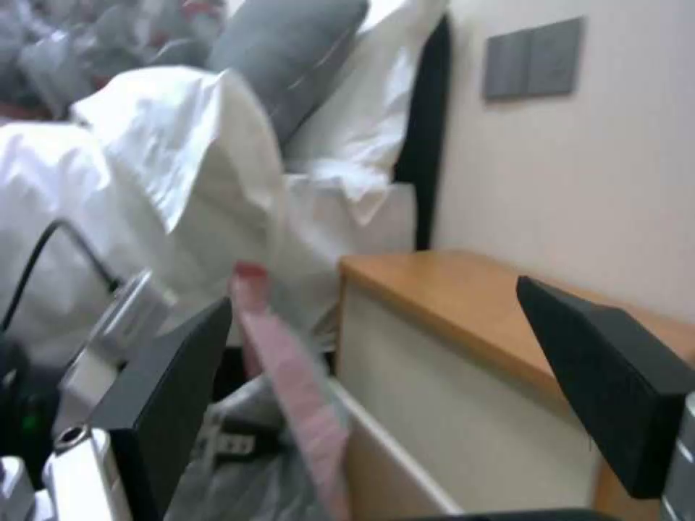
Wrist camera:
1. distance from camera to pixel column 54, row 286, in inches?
Approximately 16.2in
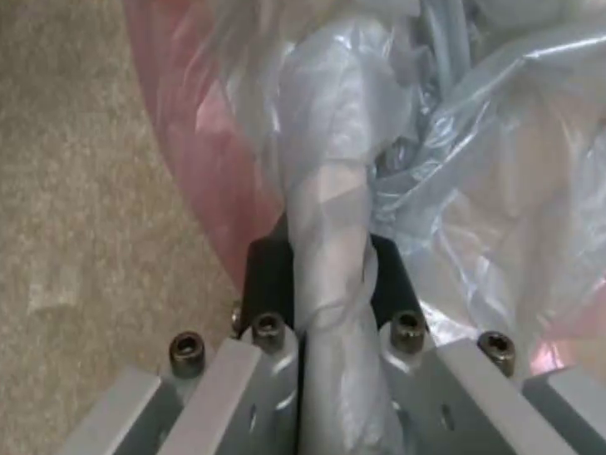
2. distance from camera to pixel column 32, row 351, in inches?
Approximately 12.1in
